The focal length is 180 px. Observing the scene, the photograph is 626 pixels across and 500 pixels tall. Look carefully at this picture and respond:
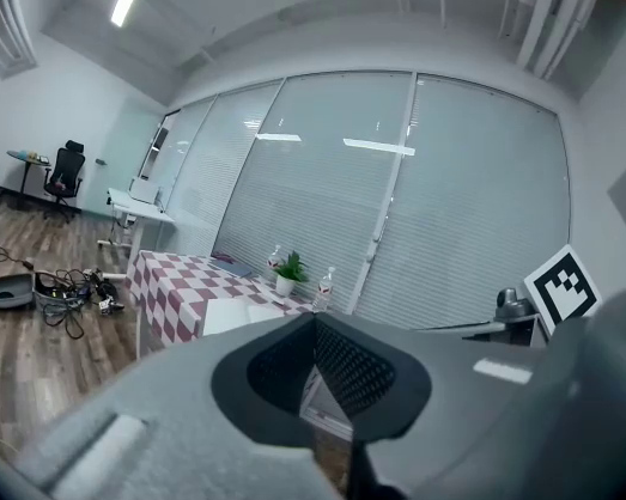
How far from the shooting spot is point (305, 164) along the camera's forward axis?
1.062 metres

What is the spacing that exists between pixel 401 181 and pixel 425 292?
57.3cm

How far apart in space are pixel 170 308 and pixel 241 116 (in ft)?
5.627

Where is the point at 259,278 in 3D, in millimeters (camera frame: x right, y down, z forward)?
(-320, 172, 1062)

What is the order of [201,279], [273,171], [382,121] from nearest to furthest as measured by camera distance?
[201,279] < [382,121] < [273,171]

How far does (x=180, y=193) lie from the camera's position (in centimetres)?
162.0

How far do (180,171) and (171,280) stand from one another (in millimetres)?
1781

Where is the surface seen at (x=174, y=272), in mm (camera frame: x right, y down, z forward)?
(-585, 108, 663)

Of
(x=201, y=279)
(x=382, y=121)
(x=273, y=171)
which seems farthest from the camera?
(x=273, y=171)

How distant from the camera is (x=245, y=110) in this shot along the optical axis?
1.366 meters

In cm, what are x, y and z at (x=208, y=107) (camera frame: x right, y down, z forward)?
(-132.9, -175.8, 166.0)

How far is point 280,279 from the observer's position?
91.2cm

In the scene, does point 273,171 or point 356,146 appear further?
point 273,171

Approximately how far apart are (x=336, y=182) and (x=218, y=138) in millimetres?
1386

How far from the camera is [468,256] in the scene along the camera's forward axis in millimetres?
713

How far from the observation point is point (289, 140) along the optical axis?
3.705ft

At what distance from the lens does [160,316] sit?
55.3cm

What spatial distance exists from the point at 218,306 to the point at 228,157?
1341 millimetres

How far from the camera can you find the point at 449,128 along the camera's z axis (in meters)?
0.743

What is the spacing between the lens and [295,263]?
2.981 ft

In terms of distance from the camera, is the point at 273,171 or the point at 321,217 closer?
the point at 321,217

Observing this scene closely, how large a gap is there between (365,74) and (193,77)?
3546 mm

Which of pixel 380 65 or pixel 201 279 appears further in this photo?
pixel 380 65
